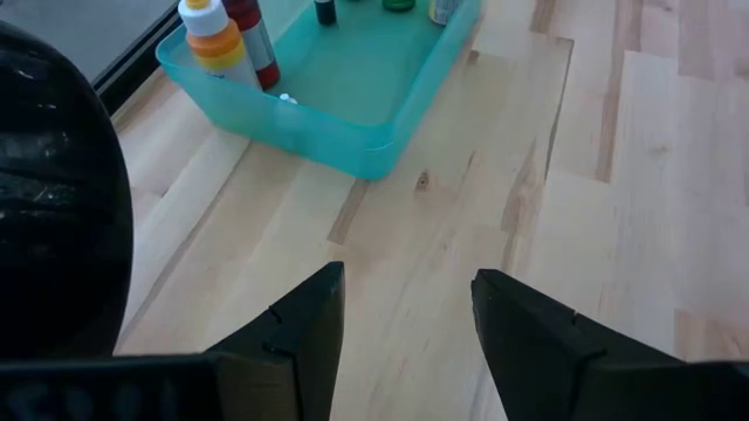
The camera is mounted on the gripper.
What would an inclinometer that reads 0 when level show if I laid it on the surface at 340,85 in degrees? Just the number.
0
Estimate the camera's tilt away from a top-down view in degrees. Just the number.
30
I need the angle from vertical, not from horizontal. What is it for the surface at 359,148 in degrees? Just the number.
5
